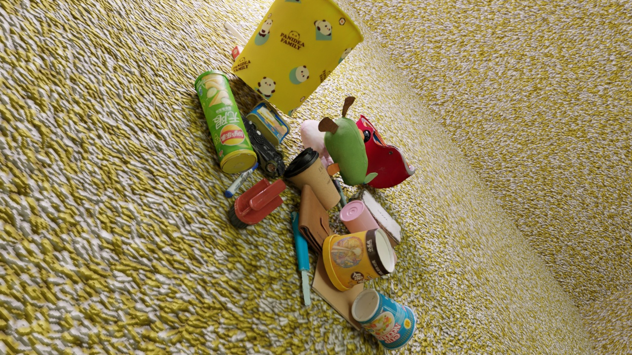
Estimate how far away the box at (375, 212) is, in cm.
122.1
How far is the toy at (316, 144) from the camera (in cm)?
120.5
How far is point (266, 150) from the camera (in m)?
0.958
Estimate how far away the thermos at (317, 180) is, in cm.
104.5
